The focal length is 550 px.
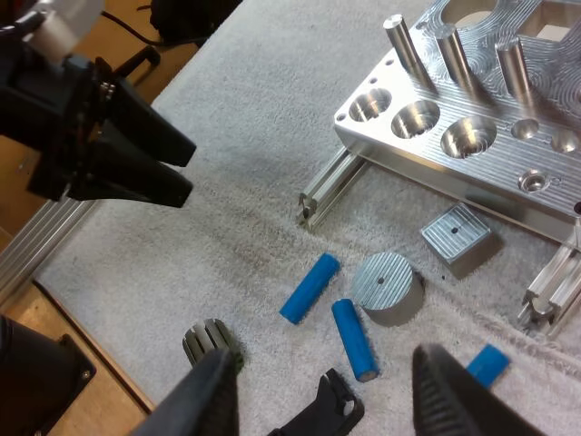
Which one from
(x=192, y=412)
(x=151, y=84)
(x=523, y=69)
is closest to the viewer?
(x=192, y=412)

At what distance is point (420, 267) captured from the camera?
0.439 meters

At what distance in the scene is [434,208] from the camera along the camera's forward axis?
0.464m

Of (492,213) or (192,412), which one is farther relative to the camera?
(492,213)

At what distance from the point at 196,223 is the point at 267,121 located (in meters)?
0.147

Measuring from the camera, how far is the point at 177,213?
2.057 ft

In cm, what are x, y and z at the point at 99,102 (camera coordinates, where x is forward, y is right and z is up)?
(36.5, -13.0, 8.2)

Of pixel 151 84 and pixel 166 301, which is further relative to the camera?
pixel 151 84

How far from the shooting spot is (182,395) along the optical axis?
8.8 centimetres

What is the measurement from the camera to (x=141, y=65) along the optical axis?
2419 millimetres

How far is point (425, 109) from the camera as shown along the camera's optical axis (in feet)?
1.500

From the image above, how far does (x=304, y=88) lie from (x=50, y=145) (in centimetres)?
36.6

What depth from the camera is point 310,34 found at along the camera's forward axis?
70.0 cm

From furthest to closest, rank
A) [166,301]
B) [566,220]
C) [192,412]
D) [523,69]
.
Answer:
[166,301] > [523,69] > [566,220] > [192,412]

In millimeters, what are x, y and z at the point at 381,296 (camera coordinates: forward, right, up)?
(408, 62, -51)

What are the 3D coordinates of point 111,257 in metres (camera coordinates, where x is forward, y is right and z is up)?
(0.639, -0.215, -0.035)

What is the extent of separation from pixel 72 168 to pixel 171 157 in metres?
0.094

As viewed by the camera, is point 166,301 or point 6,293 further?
point 6,293

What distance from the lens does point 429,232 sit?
0.419 m

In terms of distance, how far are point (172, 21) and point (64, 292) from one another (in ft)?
5.677

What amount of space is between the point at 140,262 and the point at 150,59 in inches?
78.23

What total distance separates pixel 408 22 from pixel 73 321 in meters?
0.495

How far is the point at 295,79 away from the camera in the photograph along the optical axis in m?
0.663
